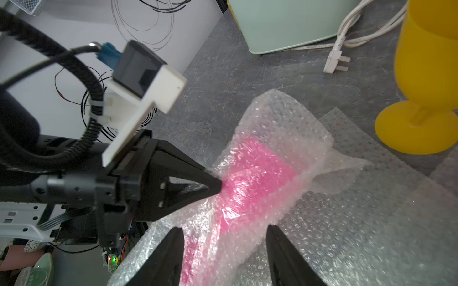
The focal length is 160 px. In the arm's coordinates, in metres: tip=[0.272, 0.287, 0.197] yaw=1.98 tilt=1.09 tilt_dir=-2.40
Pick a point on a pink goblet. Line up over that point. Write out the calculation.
Pink goblet: at (249, 178)
Spot straight below the gripper: (292, 240)
Gap right in the picture ≈ -0.010 m
Gap up in the picture ≈ 0.053 m
Picture right, in the arm's axes = (cos(yaw), sin(yaw)) = (cos(1.98), sin(1.98)) = (-0.398, 0.917)
Picture up, in the arm's axes = (-sin(yaw), cos(yaw)) = (-0.917, -0.398)
Move = gap right × picture right + gap up × picture up = -0.010 × (-0.398, 0.917) + 0.053 × (-0.917, -0.398) = (-0.045, -0.030) m
Goal = tip + move = (0.272, 0.287) + (-0.045, -0.030) = (0.227, 0.257) m
Distance to move = √((-0.045)² + (-0.030)²) = 0.054 m
Lined up before moving (within 0.02 m)? 0.054 ≥ 0.02, so no
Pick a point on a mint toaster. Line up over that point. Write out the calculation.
Mint toaster: at (285, 24)
Spot straight below the gripper: (292, 240)
Gap right in the picture ≈ 0.069 m, after correcting for the viewing angle (in raw pixels, the point is left of the landing spot)
Gap up in the picture ≈ 0.341 m
Picture right, in the arm's axes = (cos(yaw), sin(yaw)) = (cos(1.98), sin(1.98)) = (-0.398, 0.917)
Picture up, in the arm's axes = (-sin(yaw), cos(yaw)) = (-0.917, -0.398)
Move = gap right × picture right + gap up × picture up = 0.069 × (-0.398, 0.917) + 0.341 × (-0.917, -0.398) = (-0.340, -0.072) m
Goal = tip + move = (0.272, 0.287) + (-0.340, -0.072) = (-0.068, 0.215) m
Distance to move = √((-0.340)² + (-0.072)²) = 0.348 m
Lined up before moving (within 0.02 m)? 0.348 ≥ 0.02, so no
